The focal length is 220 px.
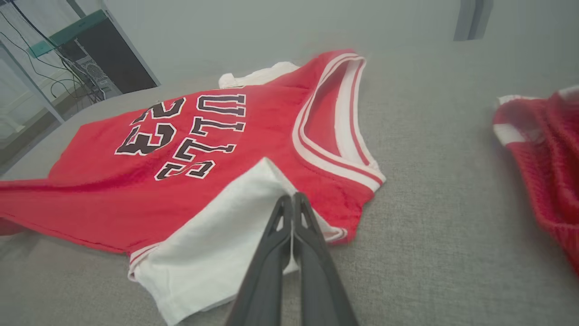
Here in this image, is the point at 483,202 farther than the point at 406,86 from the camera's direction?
No

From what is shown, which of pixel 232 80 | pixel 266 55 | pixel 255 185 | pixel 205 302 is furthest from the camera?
pixel 266 55

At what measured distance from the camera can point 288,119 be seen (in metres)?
0.232

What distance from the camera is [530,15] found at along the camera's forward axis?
0.450 m

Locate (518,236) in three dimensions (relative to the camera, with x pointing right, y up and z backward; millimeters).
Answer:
(138, -45, -129)

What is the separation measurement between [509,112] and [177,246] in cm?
23.8

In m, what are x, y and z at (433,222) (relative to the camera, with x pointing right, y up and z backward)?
(0.094, -0.040, -0.145)

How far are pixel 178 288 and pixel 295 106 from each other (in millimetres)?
190

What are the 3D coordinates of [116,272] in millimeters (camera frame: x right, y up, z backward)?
(-144, -93, -182)

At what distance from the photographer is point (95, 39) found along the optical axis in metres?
1.046

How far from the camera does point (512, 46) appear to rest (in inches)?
9.67

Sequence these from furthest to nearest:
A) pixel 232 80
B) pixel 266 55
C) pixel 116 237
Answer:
pixel 266 55
pixel 232 80
pixel 116 237

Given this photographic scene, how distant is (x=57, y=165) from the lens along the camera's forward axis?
29.1 centimetres

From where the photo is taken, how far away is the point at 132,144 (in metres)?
0.258

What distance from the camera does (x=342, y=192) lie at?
0.535ft

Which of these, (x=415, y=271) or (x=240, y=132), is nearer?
(x=415, y=271)

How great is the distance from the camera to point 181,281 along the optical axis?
13.2cm

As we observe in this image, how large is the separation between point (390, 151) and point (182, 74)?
836mm

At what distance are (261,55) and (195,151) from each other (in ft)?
1.764

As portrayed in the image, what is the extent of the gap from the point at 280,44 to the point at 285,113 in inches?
19.32

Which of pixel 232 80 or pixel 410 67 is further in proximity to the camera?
pixel 232 80

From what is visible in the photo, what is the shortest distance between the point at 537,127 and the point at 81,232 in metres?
0.378

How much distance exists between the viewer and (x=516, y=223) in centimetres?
13.2
